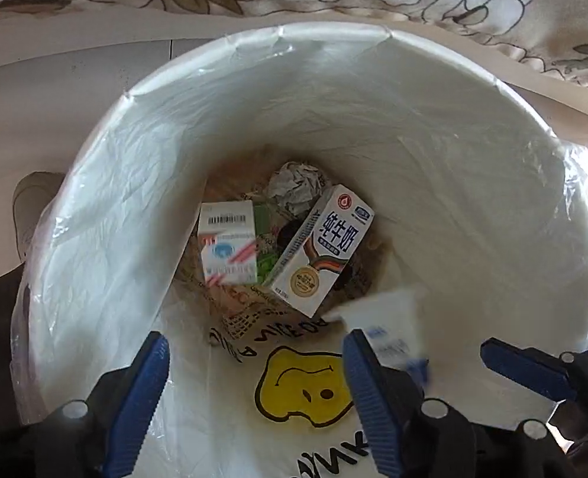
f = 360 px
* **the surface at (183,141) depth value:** 6.2 in
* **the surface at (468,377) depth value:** 8.0 in
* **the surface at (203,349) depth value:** 10.2 in
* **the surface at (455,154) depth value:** 6.0 in
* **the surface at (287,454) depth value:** 8.2 in
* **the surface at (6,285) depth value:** 7.4 in
